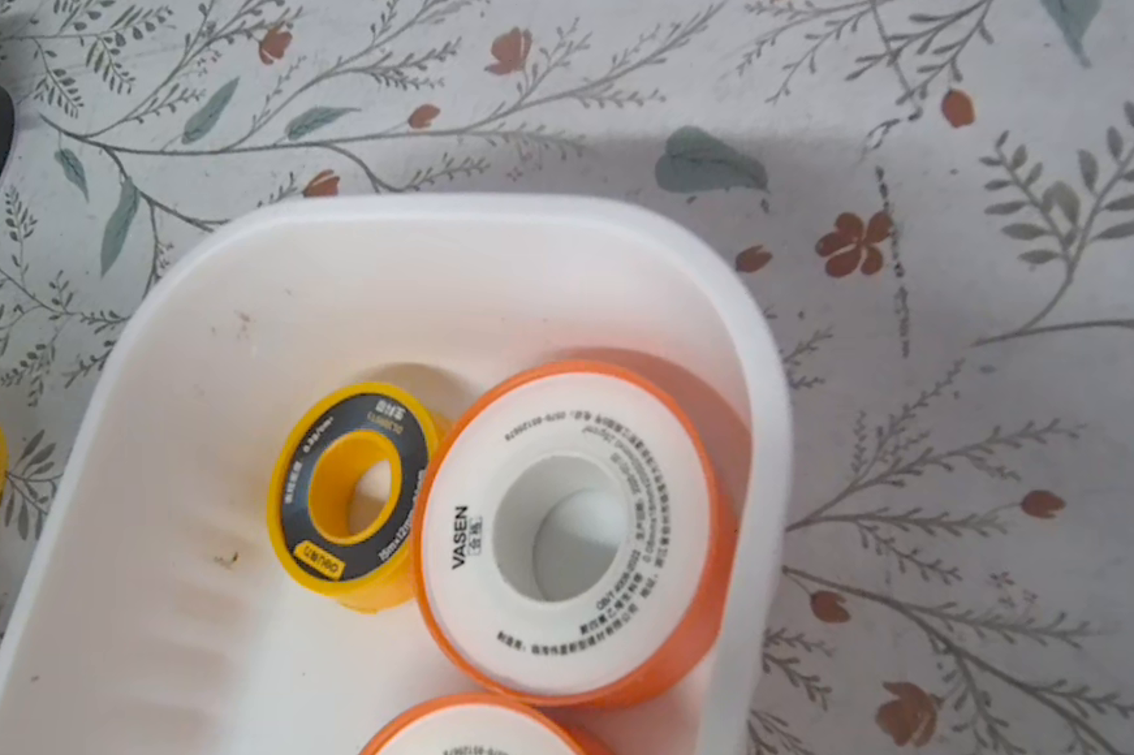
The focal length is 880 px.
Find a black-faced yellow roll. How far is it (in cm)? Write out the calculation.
Position in the image: (340, 539)
Opposite edges: (331, 596), (371, 381)
Apparent span = √((371 - 331)² + (596 - 381)²) = 219 px
True span ≈ 5.4 cm
Distance from the camera = focal length × true span / apparent span = 880 × 5.4 / 219 = 21.7 cm
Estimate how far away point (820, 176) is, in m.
0.215
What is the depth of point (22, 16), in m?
0.424
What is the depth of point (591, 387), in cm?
19.8
